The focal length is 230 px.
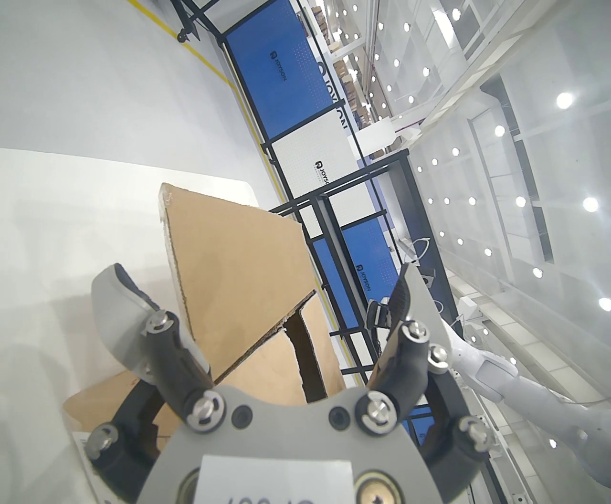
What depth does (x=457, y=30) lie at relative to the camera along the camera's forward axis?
3.340 metres

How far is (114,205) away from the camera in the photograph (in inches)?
10.89

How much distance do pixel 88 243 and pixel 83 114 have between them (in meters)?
1.170

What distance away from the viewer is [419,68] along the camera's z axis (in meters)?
4.313

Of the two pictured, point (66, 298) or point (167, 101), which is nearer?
point (66, 298)

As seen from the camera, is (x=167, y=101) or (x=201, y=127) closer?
(x=167, y=101)

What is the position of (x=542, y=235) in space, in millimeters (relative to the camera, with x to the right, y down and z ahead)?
(4567, -385, 3857)

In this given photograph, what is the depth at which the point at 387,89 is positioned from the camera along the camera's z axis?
501.3 centimetres

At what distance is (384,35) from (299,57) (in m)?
3.206

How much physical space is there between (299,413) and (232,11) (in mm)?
3970

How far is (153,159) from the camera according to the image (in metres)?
1.250

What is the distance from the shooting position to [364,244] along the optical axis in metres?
2.970

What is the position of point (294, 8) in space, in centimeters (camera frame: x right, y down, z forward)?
(3.1, -298.4, 255.5)

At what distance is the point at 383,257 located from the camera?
2933 millimetres

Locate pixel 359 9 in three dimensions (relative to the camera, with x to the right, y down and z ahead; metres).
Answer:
(1.267, -4.635, 3.953)

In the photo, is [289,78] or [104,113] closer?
[104,113]

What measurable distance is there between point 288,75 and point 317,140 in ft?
2.877

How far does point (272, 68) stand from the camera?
109.44 inches

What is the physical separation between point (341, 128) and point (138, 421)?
318.1cm

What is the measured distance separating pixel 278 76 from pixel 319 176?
135.0 centimetres

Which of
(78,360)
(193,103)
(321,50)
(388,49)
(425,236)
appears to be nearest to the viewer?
(78,360)

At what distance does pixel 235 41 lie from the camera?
282.0 centimetres

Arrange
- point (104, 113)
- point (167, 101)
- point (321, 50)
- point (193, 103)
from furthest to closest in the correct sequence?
point (321, 50), point (193, 103), point (167, 101), point (104, 113)
